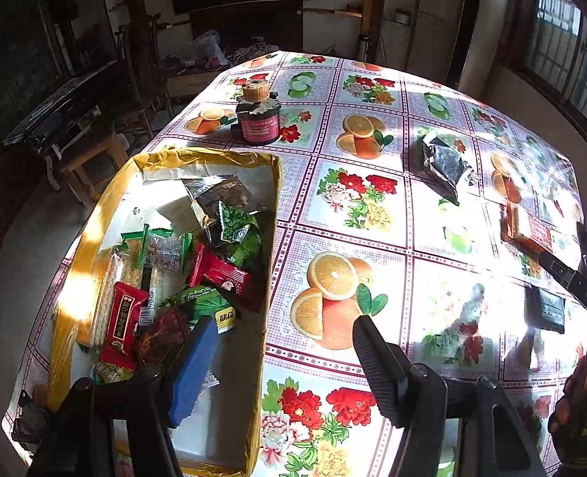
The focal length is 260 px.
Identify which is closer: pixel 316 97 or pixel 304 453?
pixel 304 453

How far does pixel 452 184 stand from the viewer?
0.277 m

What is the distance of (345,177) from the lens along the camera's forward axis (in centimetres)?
29.9

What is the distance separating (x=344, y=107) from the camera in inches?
14.33

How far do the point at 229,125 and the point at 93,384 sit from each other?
0.394m

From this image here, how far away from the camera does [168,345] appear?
0.150m

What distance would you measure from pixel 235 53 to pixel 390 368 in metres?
2.379

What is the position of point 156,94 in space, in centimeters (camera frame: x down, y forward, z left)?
(-89.4, 120.6, 82.5)

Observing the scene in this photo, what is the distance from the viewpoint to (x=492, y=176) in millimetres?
294

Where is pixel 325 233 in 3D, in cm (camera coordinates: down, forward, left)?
(-0.5, 25.5, -3.3)

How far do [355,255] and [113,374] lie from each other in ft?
0.790

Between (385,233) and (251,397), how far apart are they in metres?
0.201

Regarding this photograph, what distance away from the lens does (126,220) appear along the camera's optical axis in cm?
25.4

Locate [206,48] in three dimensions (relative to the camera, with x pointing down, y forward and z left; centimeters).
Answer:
(-166.8, 166.3, 73.7)

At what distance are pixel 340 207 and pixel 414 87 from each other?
0.324 m

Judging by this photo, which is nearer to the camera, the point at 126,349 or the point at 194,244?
the point at 126,349

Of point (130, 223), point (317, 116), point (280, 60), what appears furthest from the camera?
point (280, 60)

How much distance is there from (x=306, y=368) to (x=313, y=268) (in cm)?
9.0

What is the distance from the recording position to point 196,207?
0.229 meters

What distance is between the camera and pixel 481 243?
9.68 inches

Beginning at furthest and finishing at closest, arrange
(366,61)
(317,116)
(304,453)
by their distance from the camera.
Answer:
(366,61), (317,116), (304,453)

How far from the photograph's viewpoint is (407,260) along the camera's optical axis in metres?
0.235

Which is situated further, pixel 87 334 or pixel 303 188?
pixel 303 188
